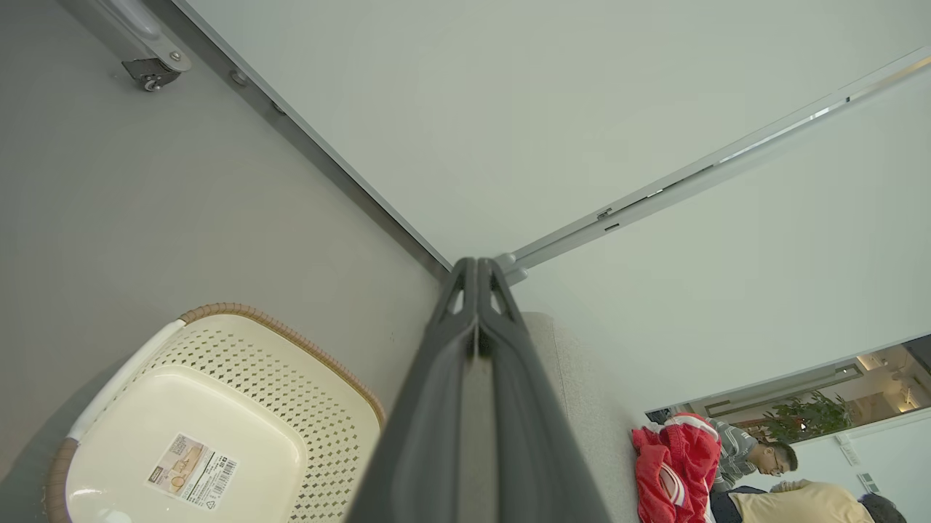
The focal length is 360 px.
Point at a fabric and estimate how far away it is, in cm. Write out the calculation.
Location: (680, 449)
Opposite edges: (636, 468), (716, 468)
Span in the image = 716 − 636 = 80 px
Actual span ≈ 12.3 cm
Distance from the camera = focal length × actual span / span in the image = 360 × 12.3 / 80 = 55.4 cm
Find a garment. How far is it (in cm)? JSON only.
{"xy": [738, 442], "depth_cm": 225.2}
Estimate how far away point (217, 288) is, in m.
0.513
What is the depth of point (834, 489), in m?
1.539
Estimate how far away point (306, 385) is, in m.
0.463
